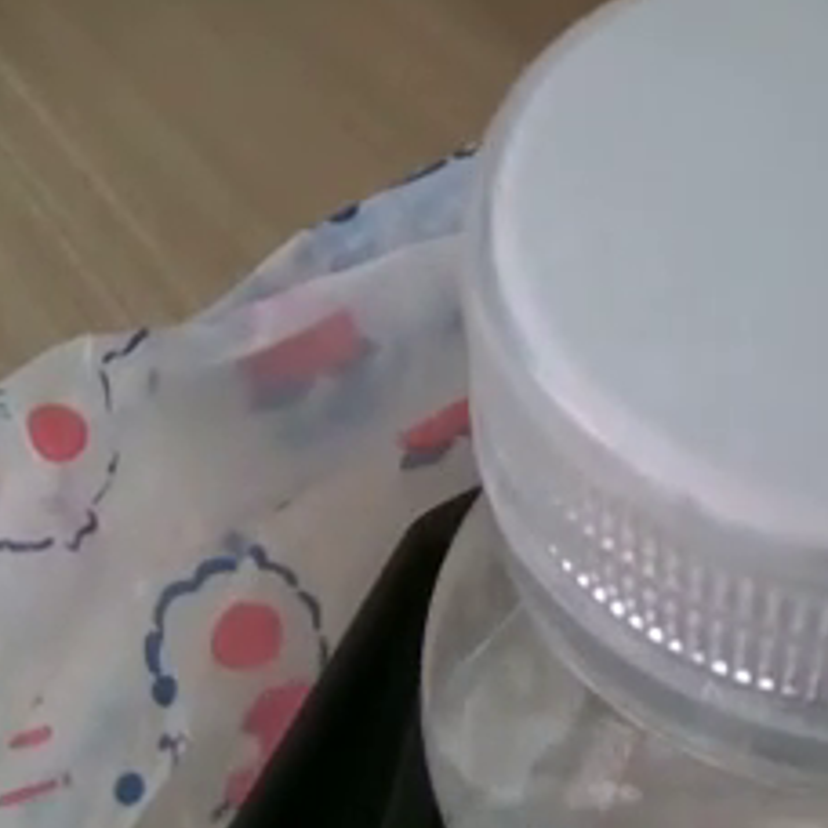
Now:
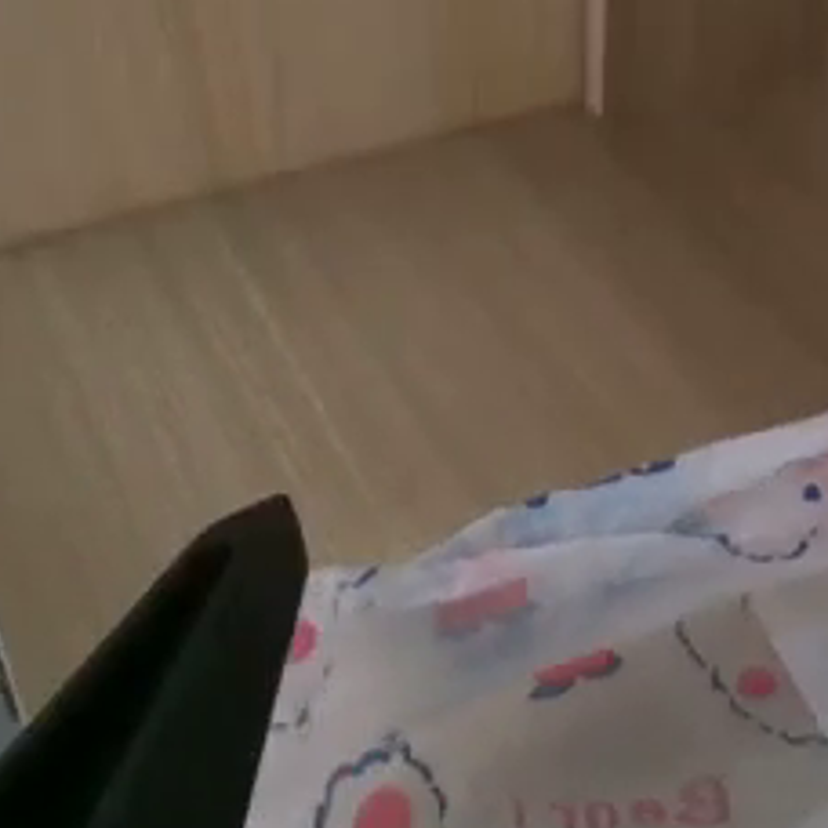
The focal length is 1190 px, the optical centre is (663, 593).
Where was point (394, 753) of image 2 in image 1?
[242, 559]
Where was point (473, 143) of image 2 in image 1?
out of view
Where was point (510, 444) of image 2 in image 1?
[339, 189]
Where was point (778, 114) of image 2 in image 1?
out of view
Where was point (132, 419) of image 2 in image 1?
out of view
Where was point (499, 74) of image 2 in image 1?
out of view
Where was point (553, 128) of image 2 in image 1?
out of view
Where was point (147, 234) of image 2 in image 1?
out of view
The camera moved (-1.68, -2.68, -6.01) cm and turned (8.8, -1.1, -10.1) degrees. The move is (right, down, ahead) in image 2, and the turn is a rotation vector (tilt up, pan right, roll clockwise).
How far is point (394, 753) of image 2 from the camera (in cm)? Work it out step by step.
Match in image 1: (242, 559)
Lens distortion: small
Corrected for the turn = (242, 559) rotated by (-8.8, 1.1, 10.1) degrees = (263, 670)
Shift in x = 263 - 394 = -131 px
Pixels from centre = 263 - 663 = -400 px
Depth = (focal length · move right - pixels from centre · move ahead) / shift = (1190 · (-1.68) - (-400) · (-6.01)) / (-131) = (-1999.2 - 2404) / (-131) = -4403.2 / (-131) = 33.6 cm
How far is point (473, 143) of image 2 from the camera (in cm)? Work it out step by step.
Match in image 1: out of view, so can't triangulate
Depth by eye ≈ 55.6 cm
